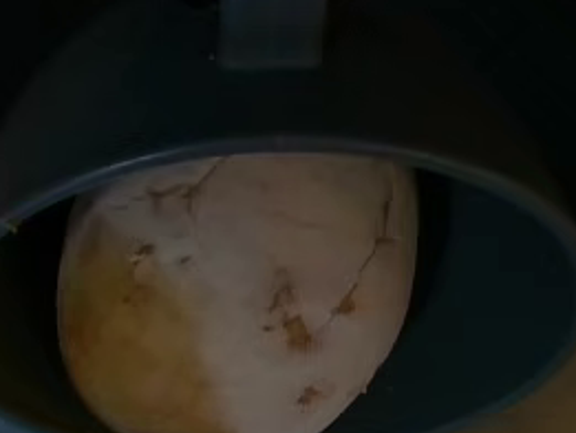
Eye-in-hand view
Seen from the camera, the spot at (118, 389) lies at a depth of 126 millimetres.
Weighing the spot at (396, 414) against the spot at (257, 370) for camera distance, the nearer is the spot at (257, 370).
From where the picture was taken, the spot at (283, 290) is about 115 millimetres away.
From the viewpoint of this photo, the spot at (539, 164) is 98 millimetres away.
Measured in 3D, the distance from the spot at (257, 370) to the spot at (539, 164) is 46 millimetres.
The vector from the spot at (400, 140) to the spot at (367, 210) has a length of 33 millimetres.
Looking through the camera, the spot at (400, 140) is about 84 millimetres away.
